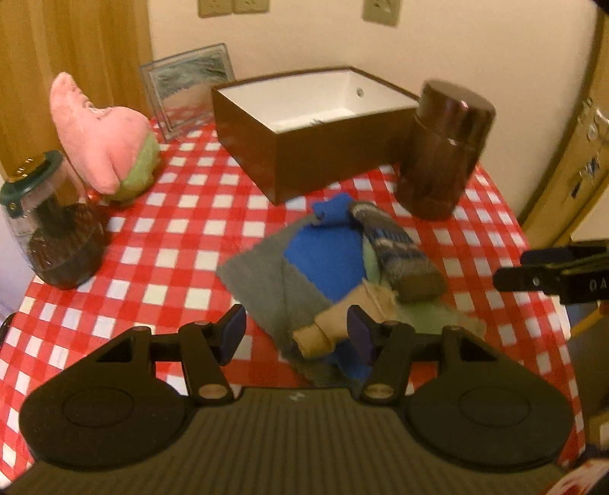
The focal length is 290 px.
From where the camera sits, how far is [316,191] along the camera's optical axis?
1.423 feet

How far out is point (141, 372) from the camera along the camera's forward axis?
0.192ft

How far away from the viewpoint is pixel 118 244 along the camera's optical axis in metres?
0.35

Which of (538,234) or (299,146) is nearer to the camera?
(299,146)

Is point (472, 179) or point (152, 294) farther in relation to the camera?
point (472, 179)

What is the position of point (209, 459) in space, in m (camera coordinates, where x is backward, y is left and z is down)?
(-0.036, 0.015, 0.037)

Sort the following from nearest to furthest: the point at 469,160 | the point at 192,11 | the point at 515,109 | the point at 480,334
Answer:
1. the point at 480,334
2. the point at 469,160
3. the point at 192,11
4. the point at 515,109

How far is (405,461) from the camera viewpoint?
0.04 m

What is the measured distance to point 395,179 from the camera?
0.47 meters

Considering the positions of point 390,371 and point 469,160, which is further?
point 469,160

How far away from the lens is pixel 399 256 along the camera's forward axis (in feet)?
0.96

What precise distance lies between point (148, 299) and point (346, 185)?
33.5 cm

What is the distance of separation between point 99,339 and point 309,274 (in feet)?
0.85

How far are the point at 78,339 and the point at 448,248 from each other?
503mm

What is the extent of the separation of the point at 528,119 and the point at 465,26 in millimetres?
368

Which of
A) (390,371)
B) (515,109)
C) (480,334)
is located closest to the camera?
(390,371)

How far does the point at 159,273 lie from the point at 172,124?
354mm

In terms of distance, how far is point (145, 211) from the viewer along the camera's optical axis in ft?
1.28

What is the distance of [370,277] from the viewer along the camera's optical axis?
0.969 feet

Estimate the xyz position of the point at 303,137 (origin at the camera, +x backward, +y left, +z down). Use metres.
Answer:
(-0.343, -0.007, -0.132)

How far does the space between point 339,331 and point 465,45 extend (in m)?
0.73

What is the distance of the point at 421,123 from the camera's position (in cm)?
32.8

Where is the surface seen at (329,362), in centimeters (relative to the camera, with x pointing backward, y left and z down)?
(-24.6, -2.9, 11.2)
